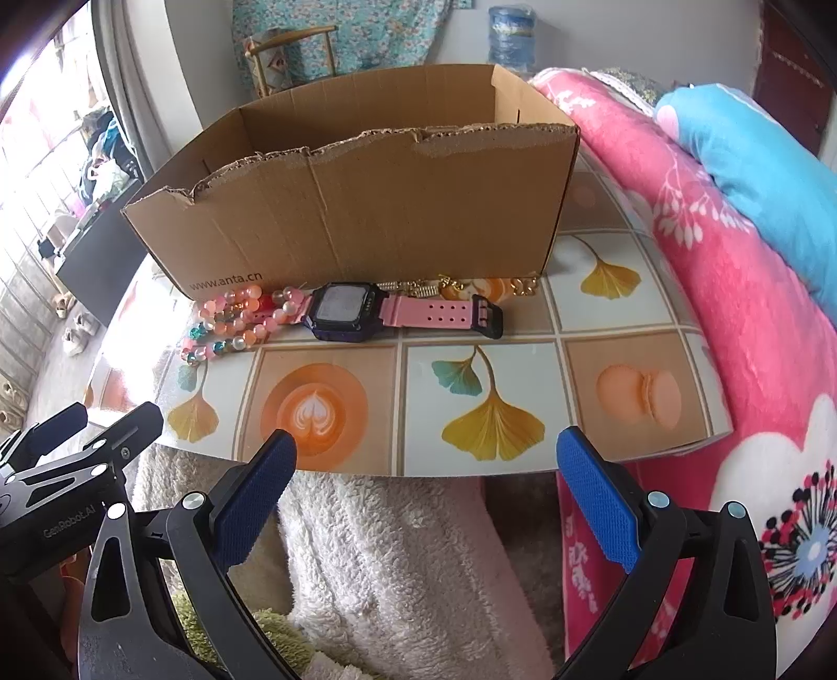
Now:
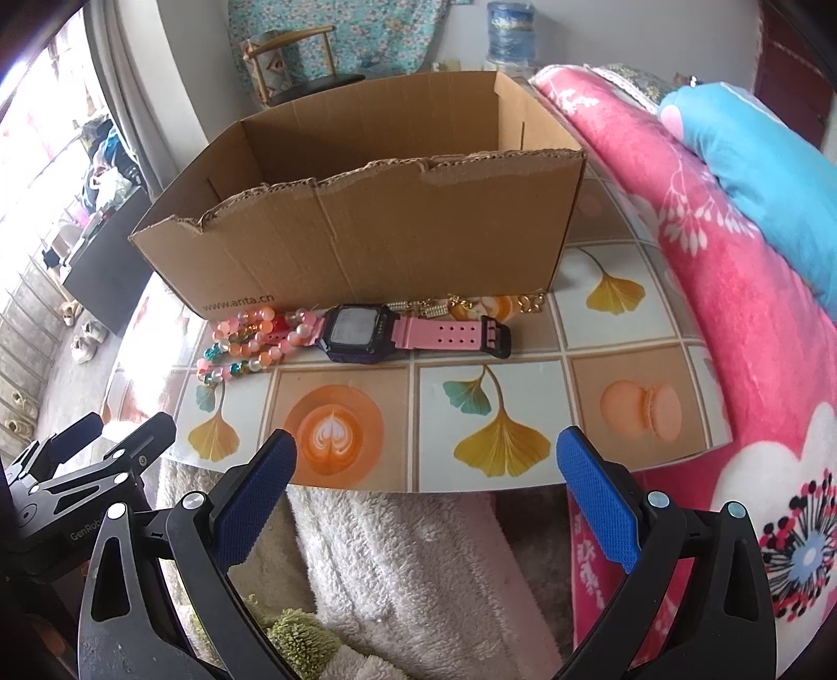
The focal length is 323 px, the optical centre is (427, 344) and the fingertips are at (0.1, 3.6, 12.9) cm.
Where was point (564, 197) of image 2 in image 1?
[557, 175]
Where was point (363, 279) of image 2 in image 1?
[352, 255]
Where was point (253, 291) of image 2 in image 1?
[241, 268]
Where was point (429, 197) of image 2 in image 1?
[421, 169]
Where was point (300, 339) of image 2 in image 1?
[285, 316]
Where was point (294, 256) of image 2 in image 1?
[283, 229]
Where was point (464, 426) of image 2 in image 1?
[453, 406]
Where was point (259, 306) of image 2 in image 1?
[247, 285]
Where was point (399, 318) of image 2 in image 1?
[388, 296]
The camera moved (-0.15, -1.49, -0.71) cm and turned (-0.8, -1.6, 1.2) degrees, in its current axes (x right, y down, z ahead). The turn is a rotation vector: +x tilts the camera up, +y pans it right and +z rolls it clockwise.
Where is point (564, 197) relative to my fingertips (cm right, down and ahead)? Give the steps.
In image 1: (557, 175)
Lens distortion: too large to triangulate
Depth ≈ 14.1 cm
Right of the camera ≈ 6.9 cm
Down from the camera ≈ -7.4 cm
Offset = (right, down, depth) - fingertips = (6.9, -7.4, 14.1) - (0.1, 3.6, 12.9) = (6.8, -11.0, 1.2) cm
Between the fingers? no
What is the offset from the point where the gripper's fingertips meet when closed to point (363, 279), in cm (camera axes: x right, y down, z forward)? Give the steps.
In image 1: (352, 255)
Lens distortion: small
With the camera's turn undone = (352, 255) rotated by (0.8, 1.6, -1.2) degrees = (359, 252)
Parallax in y = 252 - 279 = -27 px
Pixels from centre = 252 - 344 = -92 px
Depth = (focal length · move down - pixels from centre · move ahead) / parallax = (323 · (-1.49) - (-92) · (-0.71)) / (-27) = (-481.27 - 65.32) / (-27) = -546.59 / (-27) = 20.2 cm
Right of the camera ≈ -4.1 cm
Down from the camera ≈ -4.2 cm
Offset = (right, down, depth) - fingertips = (-4.1, -4.2, 20.2) - (0.1, 3.6, 12.9) = (-4.2, -7.8, 7.3) cm
Between the fingers? no
